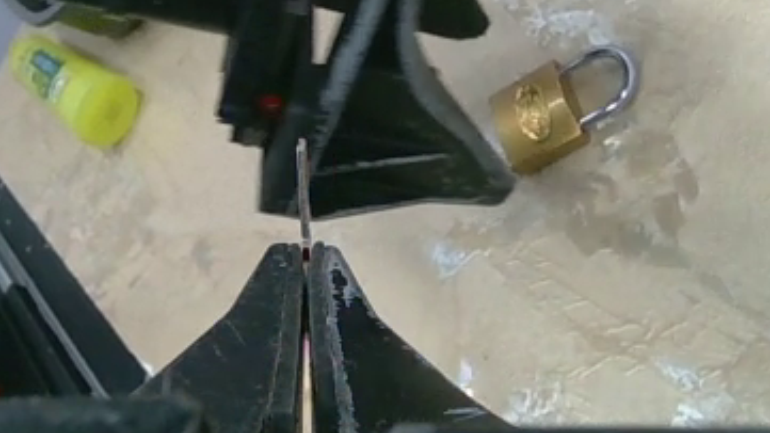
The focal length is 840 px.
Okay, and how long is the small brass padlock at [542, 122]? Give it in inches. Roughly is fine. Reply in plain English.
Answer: Measured along its longest side, the small brass padlock at [542, 122] is about 2 in.
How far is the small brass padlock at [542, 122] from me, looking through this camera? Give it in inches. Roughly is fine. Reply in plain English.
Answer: The small brass padlock at [542, 122] lies at roughly 13 in from the camera.
